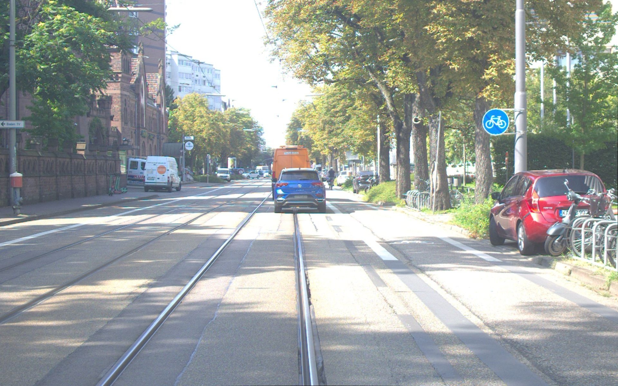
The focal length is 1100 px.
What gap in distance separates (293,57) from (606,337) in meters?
44.1

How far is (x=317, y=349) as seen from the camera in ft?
30.1

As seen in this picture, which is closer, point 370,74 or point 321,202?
point 321,202

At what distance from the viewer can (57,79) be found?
47.1m

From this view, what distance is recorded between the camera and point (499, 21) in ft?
87.3

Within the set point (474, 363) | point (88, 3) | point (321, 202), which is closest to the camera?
point (474, 363)

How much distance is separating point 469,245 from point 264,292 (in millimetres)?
9391

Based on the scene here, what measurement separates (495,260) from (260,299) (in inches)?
277

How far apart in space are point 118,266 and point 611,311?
307 inches

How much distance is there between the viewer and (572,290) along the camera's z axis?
546 inches

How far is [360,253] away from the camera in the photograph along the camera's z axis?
62.8ft

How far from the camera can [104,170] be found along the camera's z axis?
6053cm

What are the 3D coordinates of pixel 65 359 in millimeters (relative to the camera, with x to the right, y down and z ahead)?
(-1902, 1331, 8673)

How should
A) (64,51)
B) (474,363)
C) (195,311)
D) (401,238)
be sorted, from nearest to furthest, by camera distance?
1. (474,363)
2. (195,311)
3. (401,238)
4. (64,51)

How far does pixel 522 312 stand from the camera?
1156cm

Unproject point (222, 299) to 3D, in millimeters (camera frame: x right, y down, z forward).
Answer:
(-944, 1232, 12412)

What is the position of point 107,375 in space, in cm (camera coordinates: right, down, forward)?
(-146, 135, 805)

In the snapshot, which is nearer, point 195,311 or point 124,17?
point 195,311

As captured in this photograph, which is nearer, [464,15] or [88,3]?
[464,15]

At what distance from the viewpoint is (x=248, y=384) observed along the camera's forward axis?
25.2ft

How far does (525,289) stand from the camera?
14.0 metres

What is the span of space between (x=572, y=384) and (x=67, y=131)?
54006mm

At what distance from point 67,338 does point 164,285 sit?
429 centimetres
